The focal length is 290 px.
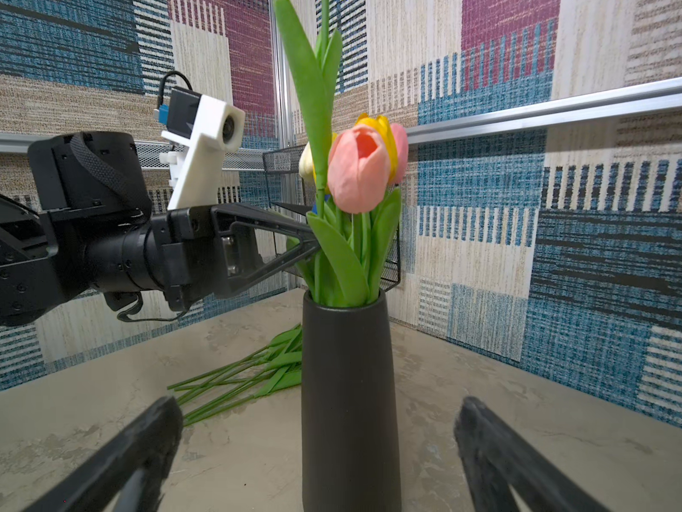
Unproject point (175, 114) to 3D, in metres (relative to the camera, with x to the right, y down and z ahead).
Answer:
(-0.119, -0.095, 0.196)

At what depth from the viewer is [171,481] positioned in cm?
31.5

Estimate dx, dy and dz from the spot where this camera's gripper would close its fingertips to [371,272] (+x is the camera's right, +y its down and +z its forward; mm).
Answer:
(31, -37, 125)

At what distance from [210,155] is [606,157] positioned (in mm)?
518

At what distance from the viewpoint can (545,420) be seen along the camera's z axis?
40.9 cm

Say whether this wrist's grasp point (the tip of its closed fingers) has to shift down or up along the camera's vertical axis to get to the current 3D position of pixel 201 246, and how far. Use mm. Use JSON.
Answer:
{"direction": "up", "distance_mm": 56}

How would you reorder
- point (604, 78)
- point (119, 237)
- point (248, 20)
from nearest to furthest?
point (119, 237) → point (604, 78) → point (248, 20)

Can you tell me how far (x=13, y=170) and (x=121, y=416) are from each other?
18.19 inches

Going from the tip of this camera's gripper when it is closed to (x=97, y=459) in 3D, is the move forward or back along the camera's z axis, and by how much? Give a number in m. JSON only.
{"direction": "back", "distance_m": 0.031}

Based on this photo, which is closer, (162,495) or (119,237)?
(119,237)

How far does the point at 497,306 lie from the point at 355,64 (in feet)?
1.86

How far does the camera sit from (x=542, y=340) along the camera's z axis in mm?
522

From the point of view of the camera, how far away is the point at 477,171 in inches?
21.38

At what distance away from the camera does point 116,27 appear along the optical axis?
0.55 meters

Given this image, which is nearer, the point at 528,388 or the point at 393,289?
the point at 528,388

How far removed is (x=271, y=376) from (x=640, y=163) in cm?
60.0

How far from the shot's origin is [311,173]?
21.5cm

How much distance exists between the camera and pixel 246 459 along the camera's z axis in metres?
0.34

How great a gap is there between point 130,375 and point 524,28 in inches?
32.89

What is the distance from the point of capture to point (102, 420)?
394 millimetres

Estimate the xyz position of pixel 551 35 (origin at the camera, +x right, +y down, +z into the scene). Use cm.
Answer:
(29.9, -29.7, 43.5)

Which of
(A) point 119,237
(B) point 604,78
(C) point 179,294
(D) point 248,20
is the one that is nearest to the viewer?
(C) point 179,294

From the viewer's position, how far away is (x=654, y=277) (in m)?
0.42

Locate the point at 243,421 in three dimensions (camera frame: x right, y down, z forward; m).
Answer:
(-0.138, 0.218, 0.398)

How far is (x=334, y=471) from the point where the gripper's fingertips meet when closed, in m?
0.19

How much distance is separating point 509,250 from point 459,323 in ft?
0.56
